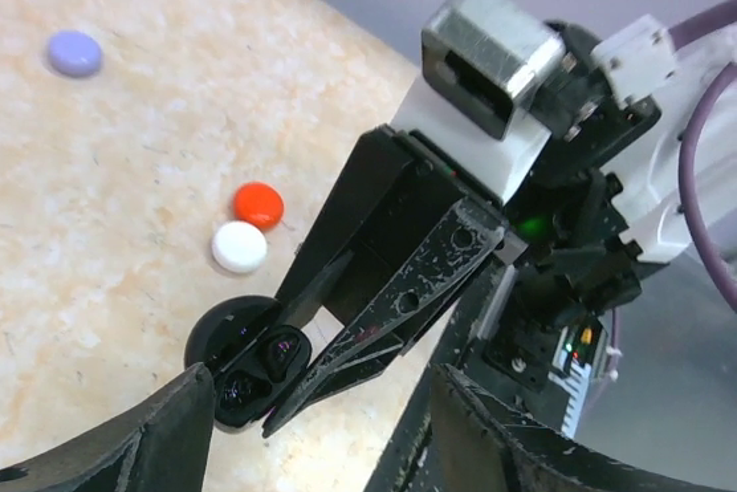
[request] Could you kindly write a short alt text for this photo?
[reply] A robot gripper reaches a round black object on a marbled surface, near small coloured discs.
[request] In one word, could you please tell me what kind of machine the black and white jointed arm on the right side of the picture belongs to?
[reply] Robot
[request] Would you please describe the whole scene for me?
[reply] A black and white robot arm reaches in from the right over a beige, marbled surface, with its gripper at a round black object. Small rounded discs in red-orange, white and lavender lie on the surface nearby. Dark gripper fingers show at the bottom edge, and a purple cable runs along the right side.
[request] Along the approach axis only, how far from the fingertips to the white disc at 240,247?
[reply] 254 mm
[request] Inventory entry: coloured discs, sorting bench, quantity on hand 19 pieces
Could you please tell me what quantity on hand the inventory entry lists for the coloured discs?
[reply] 19 pieces
